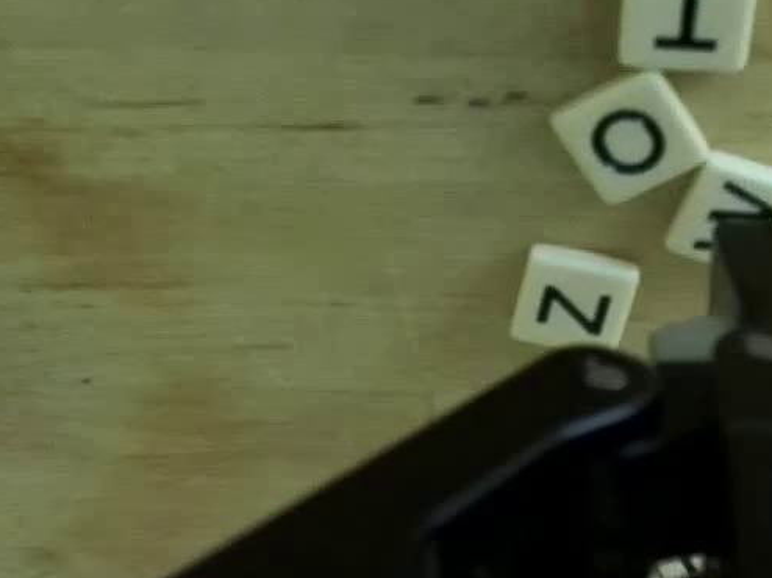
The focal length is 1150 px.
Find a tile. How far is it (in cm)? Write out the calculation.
Pixel: (575, 297)
Endpoints: (519, 288), (628, 315)
Size in pixels = √((628 − 519)² + (315 − 288)²) = 112 px
Real size ≈ 1.9 cm
Depth = focal length × real size / size in pixels = 1150 × 1.9 / 112 = 19.5 cm
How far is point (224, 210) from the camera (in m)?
0.190
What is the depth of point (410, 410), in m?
0.213
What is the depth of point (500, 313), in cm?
20.0
